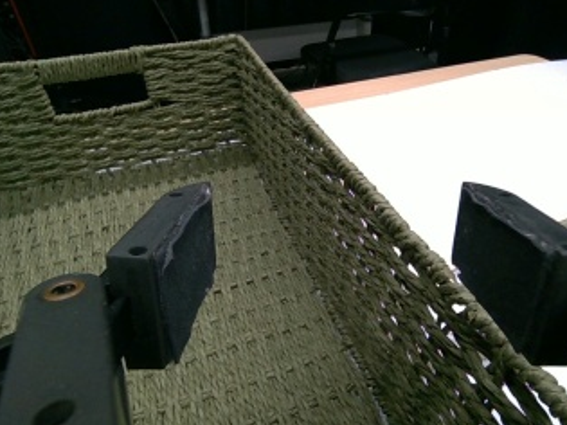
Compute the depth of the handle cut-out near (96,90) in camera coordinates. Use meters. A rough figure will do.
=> 1.61 meters
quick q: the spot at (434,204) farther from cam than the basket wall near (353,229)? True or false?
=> true
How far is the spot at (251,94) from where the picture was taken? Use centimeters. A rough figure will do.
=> 35 centimeters
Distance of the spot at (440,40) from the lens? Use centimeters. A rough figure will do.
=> 144 centimeters
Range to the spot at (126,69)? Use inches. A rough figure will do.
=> 14 inches
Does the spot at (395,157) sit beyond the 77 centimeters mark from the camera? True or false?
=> false
